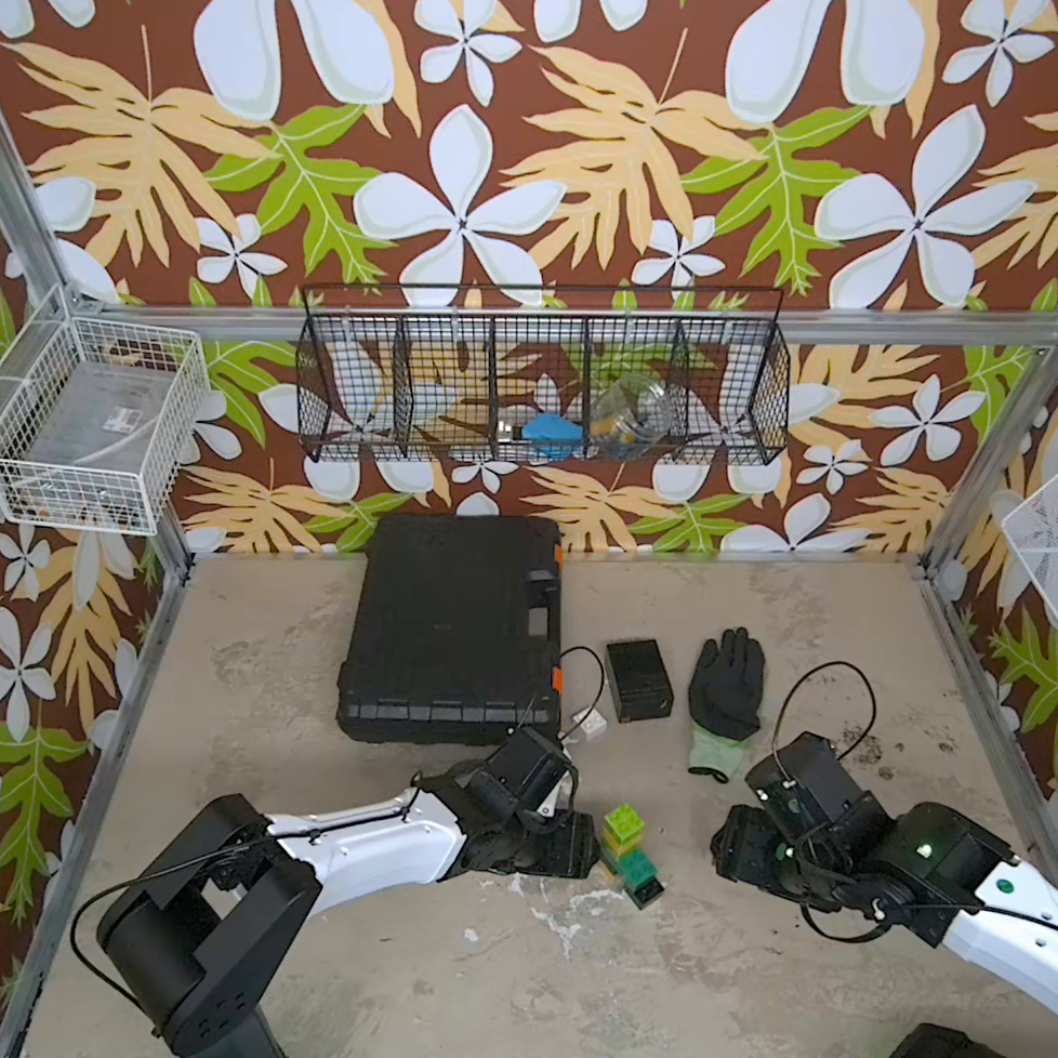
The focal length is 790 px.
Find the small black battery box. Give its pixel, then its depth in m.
(643, 691), 1.013 m
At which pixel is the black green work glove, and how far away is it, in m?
(726, 690), 1.059 m
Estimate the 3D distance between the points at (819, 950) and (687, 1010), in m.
0.16
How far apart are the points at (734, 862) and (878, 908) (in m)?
0.17
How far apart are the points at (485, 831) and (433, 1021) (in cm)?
29.0
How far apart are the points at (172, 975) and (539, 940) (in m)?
0.49
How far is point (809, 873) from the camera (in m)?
0.62
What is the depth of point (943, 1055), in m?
0.66
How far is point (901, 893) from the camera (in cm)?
51.8
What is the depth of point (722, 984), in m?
0.84
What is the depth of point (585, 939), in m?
0.87
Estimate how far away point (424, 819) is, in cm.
61.5
